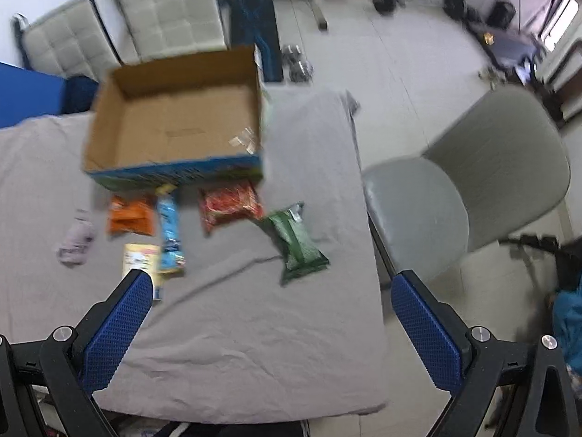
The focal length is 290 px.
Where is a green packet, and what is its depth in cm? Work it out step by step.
Location: (295, 240)
Edge pixels: (278, 210), (307, 275)
Apparent span = √((307 − 278)² + (275 − 210)²) = 71 px
Actual span ≈ 12.1 cm
Distance = focal length × actual span ÷ apparent span = 290 × 12.1 ÷ 71 = 49.4 cm
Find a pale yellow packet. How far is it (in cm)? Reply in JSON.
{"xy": [142, 257], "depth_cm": 44.0}
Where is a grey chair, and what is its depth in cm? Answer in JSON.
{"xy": [459, 190], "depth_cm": 80.7}
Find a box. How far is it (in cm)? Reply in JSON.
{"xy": [177, 116], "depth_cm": 58.1}
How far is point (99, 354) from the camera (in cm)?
6.8
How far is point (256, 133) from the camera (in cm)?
56.0
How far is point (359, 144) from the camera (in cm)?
136.1
